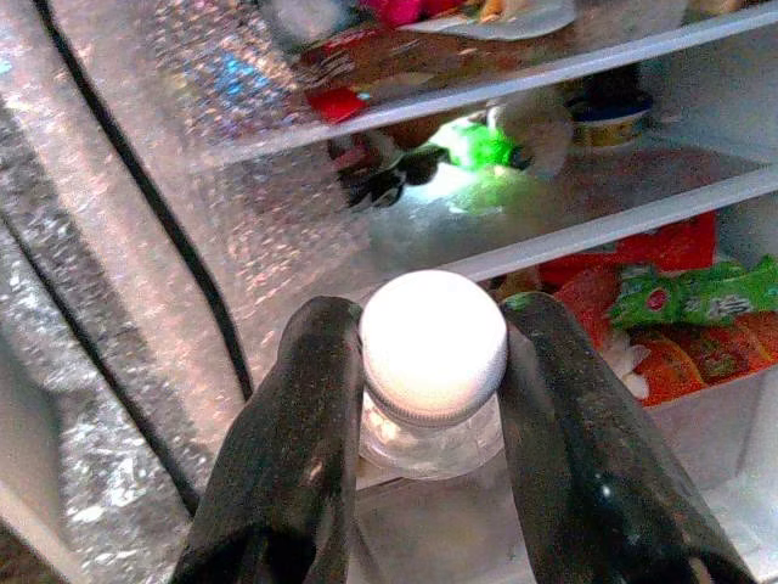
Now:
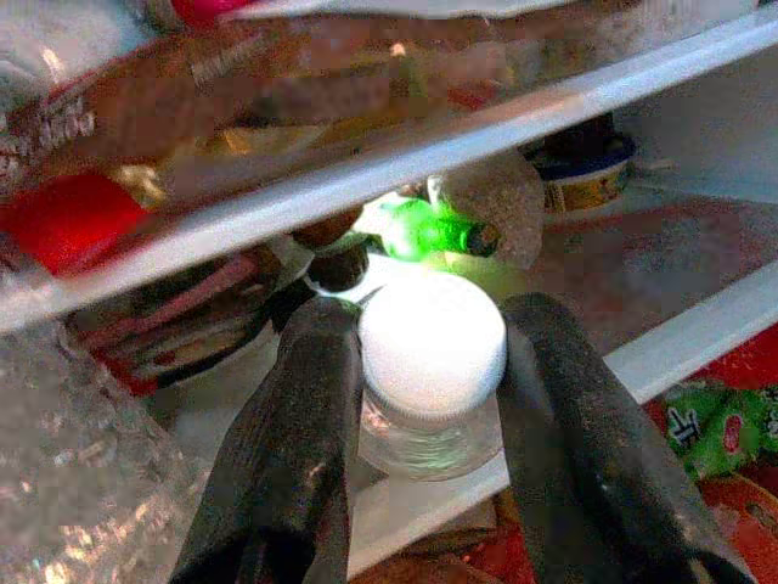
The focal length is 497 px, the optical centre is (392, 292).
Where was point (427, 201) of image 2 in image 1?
[486, 126]
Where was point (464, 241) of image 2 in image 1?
[508, 157]
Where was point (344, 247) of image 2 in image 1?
[422, 154]
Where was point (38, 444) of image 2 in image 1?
[308, 188]
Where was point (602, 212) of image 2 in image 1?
[616, 150]
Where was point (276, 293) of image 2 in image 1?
[376, 175]
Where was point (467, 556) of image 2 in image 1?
hidden
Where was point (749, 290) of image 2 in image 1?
[678, 203]
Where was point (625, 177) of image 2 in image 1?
[641, 125]
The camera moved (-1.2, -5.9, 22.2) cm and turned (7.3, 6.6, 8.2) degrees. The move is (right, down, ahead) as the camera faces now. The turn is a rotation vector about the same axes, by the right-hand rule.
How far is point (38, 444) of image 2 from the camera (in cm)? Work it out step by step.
In image 1: (308, 188)
Lens distortion: small
Without the rotation = (308, 188) rotated by (-7.3, -6.6, -8.2) degrees = (240, 268)
Disparity in x = 240 - 38 = 202 px
Pixels from centre = 240 - 392 = -152 px
Depth = (focal length * move right - pixels from centre * move ahead) / disparity = (497 * (-1.2) - (-152) * 22.2) / 202 = (-596.4 - (-3374.4)) / 202 = 2778 / 202 = 13.8 cm
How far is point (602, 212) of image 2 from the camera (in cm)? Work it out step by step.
In image 1: (616, 150)
Lens distortion: small
Without the rotation = (616, 150) rotated by (-7.3, -6.6, -8.2) degrees = (529, 196)
Disparity in x = 529 - 602 = -73 px
Pixels from centre = 529 - 392 = 137 px
Depth = (focal length * move right - pixels from centre * move ahead) / disparity = (497 * (-1.2) - 137 * 22.2) / (-73) = (-596.4 - 3041.4) / (-73) = -3637.8 / (-73) = 49.8 cm
